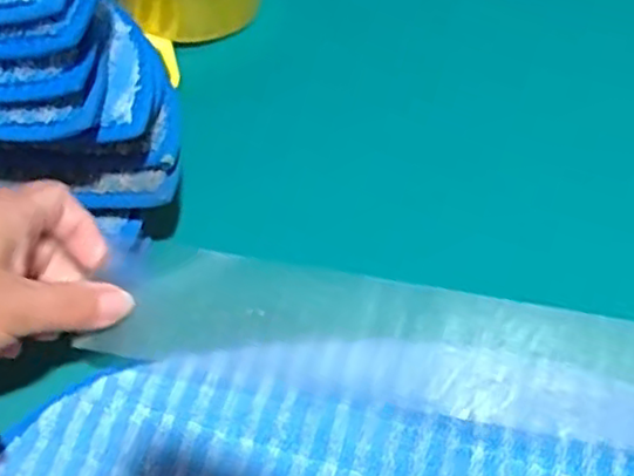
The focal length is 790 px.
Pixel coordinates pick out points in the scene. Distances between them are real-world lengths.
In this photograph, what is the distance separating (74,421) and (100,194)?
109mm

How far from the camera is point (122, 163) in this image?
0.393m

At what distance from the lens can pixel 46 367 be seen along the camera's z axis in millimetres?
403

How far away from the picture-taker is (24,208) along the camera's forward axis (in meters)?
0.328

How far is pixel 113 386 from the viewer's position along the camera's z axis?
1.260ft

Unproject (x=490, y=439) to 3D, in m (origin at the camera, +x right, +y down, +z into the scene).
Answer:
(0.082, 0.095, 0.373)

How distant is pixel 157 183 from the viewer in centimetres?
39.5

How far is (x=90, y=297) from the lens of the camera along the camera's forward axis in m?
0.335

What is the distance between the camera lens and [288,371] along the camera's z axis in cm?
39.1

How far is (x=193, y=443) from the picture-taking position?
0.364 m

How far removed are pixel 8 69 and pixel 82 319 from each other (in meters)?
0.106

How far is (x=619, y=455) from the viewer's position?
1.214ft

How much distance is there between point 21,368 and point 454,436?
0.215 meters

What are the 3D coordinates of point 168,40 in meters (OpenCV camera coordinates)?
(-0.103, -0.136, 0.549)

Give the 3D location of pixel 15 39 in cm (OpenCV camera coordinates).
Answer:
(-11.9, -7.8, 31.5)
